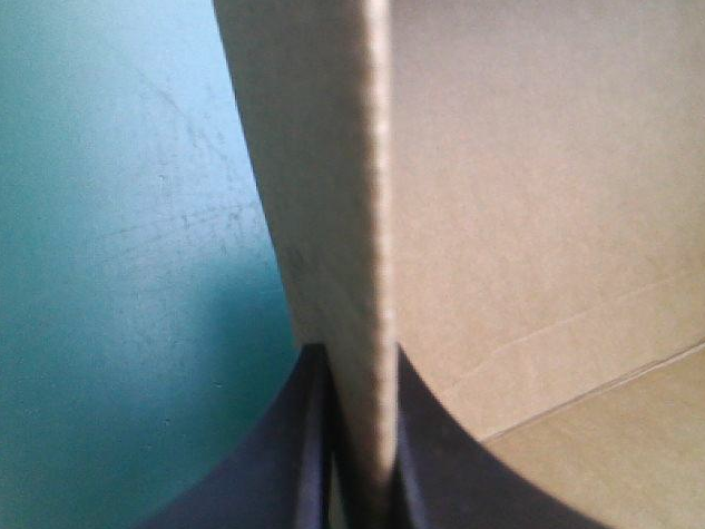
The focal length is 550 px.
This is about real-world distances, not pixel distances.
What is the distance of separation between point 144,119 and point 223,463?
28.6 cm

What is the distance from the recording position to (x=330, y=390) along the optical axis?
0.101 meters

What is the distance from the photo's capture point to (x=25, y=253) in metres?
0.284

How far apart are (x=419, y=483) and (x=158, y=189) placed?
10.95 inches

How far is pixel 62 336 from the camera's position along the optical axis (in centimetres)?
28.2

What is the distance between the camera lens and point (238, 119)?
336 millimetres

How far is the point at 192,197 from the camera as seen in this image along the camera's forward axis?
316 mm

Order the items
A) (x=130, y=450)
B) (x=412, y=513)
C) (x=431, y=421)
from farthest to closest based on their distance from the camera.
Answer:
(x=130, y=450)
(x=431, y=421)
(x=412, y=513)

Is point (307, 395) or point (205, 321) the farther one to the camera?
point (205, 321)

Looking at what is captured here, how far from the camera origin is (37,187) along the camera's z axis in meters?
0.292

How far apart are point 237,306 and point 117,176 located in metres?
0.099

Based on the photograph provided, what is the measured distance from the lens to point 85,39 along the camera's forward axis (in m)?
0.318

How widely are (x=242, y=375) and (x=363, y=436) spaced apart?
0.731 ft

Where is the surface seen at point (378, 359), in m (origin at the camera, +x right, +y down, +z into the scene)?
(0.004, 0.014, 0.084)

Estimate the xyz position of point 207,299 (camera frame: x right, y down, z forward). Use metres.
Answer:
(-0.080, 0.019, 0.307)

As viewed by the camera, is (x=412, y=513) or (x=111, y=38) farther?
(x=111, y=38)

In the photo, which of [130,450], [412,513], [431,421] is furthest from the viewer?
[130,450]

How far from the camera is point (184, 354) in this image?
297mm

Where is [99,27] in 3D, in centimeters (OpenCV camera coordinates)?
(-15.0, -14.1, 32.2)

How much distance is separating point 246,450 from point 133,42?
0.316m

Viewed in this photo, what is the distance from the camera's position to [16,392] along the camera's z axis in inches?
10.65

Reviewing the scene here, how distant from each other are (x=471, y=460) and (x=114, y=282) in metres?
0.262

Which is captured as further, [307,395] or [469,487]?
[307,395]
